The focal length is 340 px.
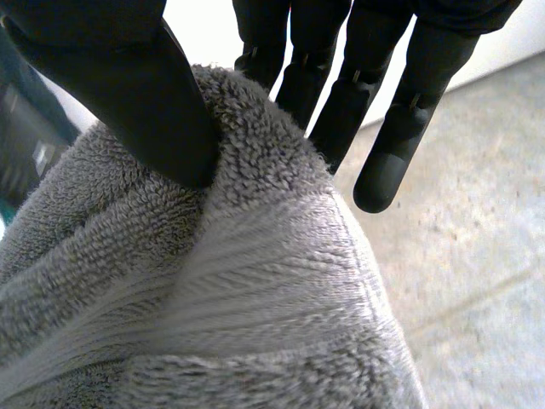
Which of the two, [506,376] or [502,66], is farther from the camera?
[502,66]

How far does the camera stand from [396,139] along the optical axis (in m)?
0.14

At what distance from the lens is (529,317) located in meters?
0.60

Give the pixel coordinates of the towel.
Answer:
(255, 324)

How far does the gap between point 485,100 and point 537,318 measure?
606mm

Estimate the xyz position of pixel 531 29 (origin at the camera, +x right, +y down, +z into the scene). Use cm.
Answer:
(72.1, -47.3, 91.5)

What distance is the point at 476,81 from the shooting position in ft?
3.23

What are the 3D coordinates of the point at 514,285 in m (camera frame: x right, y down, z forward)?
(0.472, 0.162, 0.639)

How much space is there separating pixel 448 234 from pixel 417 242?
0.07 metres

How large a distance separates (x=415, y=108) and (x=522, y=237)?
2.414ft

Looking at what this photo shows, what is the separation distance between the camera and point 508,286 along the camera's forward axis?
2.101ft

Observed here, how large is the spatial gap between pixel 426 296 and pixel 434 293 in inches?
0.68

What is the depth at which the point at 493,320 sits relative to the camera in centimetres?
61.1

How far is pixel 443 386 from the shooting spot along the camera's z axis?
0.56 m

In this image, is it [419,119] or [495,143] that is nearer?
[419,119]

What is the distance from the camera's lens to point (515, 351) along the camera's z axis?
0.57m

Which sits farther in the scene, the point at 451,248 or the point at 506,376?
the point at 451,248

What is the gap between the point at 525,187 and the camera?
75.3 cm
